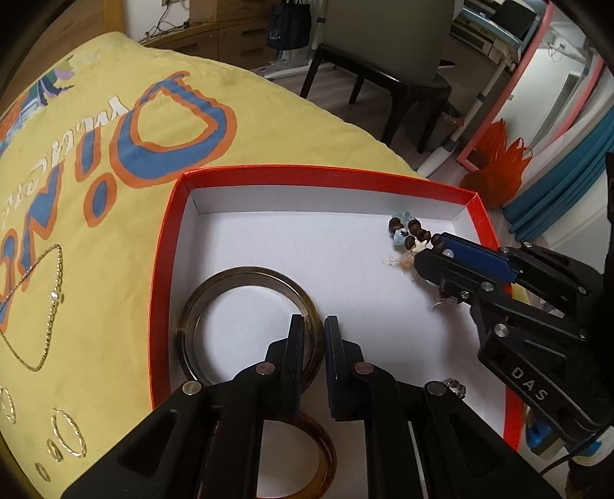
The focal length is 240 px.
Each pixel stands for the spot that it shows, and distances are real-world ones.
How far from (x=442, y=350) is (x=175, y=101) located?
0.346m

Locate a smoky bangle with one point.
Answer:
[246, 271]

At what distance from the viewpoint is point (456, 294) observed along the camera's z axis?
10.4cm

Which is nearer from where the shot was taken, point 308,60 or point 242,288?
point 242,288

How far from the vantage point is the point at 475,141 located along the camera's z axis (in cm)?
91.5

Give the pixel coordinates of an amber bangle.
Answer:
(330, 457)

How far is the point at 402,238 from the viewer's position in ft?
0.464

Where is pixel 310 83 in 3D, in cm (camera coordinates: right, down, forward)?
(-0.7, -68.7, 72.5)

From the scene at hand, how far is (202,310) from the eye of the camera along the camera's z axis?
117 millimetres

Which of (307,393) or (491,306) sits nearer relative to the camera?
(491,306)

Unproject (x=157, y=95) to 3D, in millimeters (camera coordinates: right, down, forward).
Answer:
(-193, -208, 193)

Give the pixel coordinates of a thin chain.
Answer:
(58, 276)

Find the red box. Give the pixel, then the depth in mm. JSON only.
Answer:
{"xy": [326, 180], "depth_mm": 129}

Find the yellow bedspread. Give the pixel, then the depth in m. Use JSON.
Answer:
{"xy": [115, 250], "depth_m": 0.117}

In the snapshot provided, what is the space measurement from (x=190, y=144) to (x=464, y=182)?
1.183m

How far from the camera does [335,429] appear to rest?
105mm

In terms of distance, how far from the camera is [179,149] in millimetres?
158

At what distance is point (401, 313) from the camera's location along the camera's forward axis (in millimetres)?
136

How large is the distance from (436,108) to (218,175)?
1.071 m

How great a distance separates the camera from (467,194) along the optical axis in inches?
5.59

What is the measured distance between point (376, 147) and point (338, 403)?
0.235 meters
